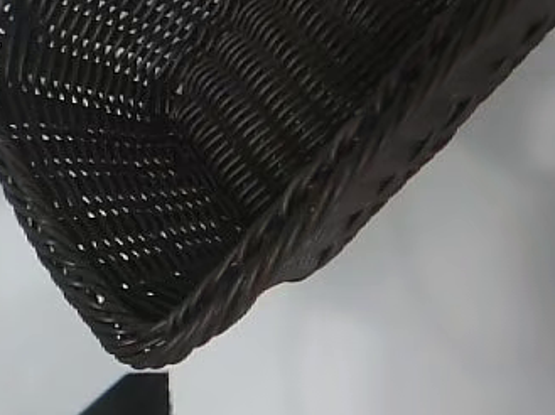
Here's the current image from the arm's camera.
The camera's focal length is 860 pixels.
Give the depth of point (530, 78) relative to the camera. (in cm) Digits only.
34
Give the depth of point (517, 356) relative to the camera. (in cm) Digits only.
32
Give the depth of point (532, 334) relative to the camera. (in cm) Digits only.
32
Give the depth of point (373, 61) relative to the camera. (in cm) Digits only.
35
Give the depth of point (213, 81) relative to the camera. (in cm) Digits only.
40
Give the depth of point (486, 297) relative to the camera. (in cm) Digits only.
33
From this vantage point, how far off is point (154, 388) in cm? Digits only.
11
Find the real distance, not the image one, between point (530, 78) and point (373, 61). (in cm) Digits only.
6
